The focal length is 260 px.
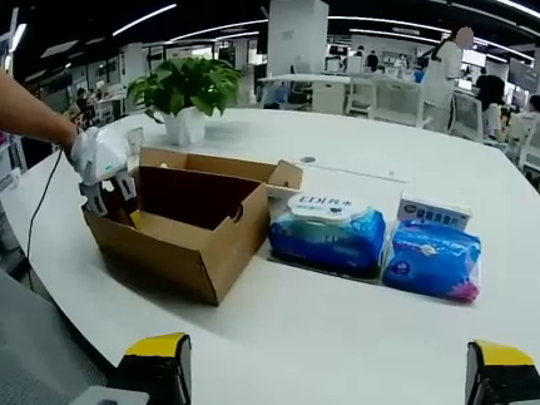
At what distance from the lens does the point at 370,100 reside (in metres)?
3.06

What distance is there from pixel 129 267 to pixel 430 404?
0.43 meters

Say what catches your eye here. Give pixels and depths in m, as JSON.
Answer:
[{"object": "white table", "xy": [342, 360], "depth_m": 0.223}, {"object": "potted plant", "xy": [184, 90], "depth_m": 0.740}]

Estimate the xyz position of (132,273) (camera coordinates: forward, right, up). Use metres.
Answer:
(0.356, -0.215, -0.101)

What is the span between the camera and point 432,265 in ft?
0.87

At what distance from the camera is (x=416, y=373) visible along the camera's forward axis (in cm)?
19.2

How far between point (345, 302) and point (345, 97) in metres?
3.27

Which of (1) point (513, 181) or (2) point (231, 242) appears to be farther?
(1) point (513, 181)

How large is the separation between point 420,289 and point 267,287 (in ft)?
0.63

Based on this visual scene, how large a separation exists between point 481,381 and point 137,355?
12.8cm

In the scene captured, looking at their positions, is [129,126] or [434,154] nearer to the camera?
[434,154]

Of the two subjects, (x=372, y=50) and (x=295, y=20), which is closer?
(x=295, y=20)

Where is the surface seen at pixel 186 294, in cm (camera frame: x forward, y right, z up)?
(31.7, -11.2, -11.4)

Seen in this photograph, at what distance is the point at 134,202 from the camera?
410 mm

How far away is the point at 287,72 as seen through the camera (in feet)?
16.95

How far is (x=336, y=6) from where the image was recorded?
4984 millimetres

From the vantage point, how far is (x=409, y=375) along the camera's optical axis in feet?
0.63

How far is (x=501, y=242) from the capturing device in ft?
1.08
